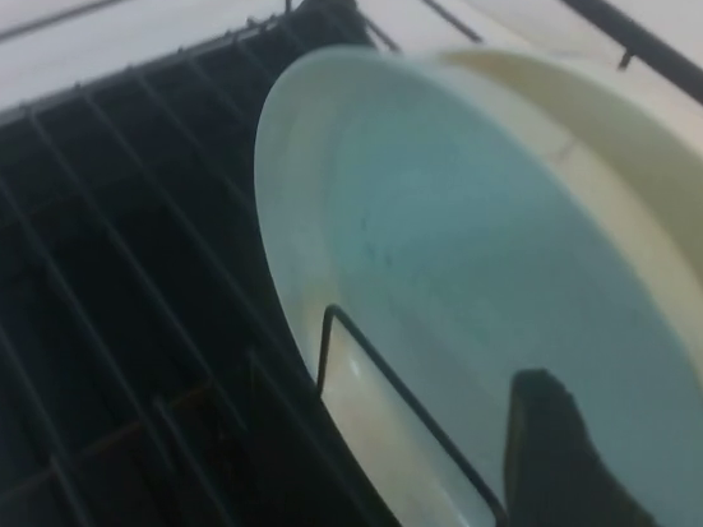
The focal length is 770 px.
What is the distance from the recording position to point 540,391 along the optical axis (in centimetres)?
10.3

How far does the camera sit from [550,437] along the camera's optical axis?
90mm

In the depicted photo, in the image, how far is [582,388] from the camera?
0.605ft

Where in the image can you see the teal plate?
[468, 254]

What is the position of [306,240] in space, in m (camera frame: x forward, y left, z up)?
(0.263, 0.015, 0.008)

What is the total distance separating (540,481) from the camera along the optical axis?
0.081 m

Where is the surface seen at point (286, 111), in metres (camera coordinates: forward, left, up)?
(0.221, 0.019, 0.043)

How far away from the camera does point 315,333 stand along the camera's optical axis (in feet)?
0.919

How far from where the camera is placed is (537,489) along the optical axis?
0.079 meters

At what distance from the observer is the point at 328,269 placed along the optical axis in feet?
0.872

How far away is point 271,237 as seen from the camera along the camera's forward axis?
26.5cm
